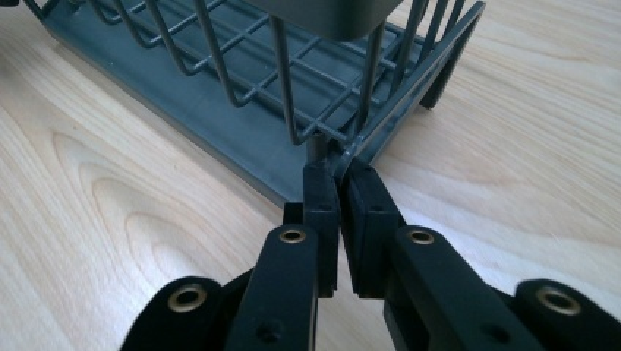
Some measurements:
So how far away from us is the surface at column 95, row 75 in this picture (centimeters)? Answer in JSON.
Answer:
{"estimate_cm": 20}
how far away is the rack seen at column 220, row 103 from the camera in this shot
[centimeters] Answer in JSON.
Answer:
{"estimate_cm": 16}
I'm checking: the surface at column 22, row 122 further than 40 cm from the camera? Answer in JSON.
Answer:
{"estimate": false}
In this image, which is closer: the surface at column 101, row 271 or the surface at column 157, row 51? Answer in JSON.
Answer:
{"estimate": "surface at column 101, row 271"}
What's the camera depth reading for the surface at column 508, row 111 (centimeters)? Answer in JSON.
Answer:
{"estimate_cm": 17}
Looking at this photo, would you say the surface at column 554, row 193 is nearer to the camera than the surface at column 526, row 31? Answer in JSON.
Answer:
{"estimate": true}
